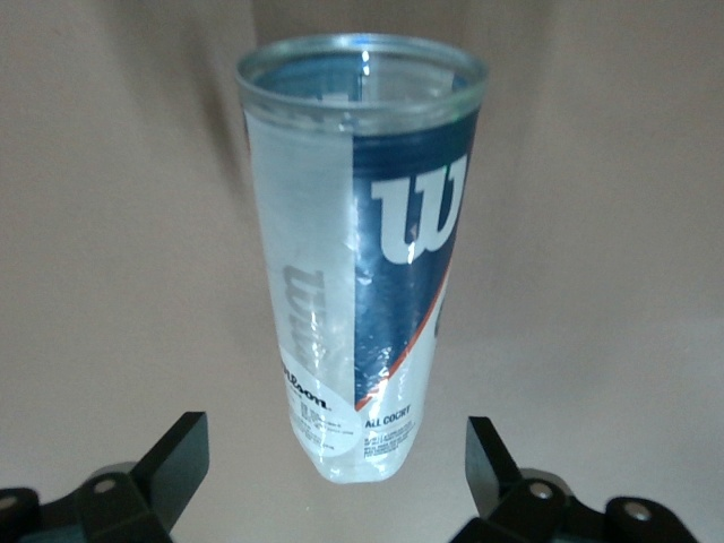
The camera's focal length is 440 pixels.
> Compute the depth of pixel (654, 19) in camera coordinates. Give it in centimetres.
16.1 cm
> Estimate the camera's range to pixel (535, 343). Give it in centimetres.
27.9 cm
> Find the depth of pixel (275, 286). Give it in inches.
6.4 in
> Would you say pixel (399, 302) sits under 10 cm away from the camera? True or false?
False
